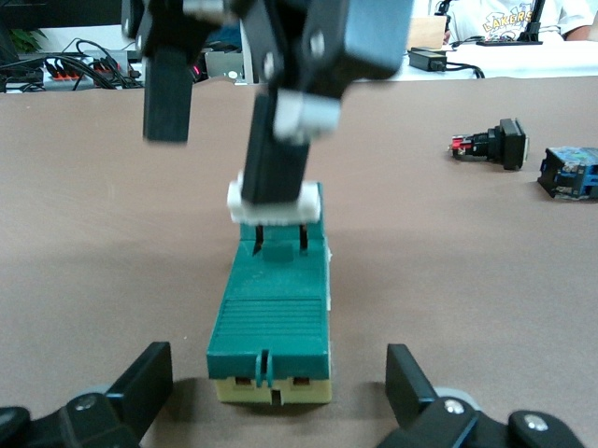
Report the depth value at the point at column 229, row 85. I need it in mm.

660mm

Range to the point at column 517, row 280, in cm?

19.5cm

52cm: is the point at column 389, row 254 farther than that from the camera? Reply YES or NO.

NO

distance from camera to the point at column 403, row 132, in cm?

41.5cm

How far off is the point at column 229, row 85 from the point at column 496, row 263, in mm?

587mm

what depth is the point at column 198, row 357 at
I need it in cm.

15.7cm

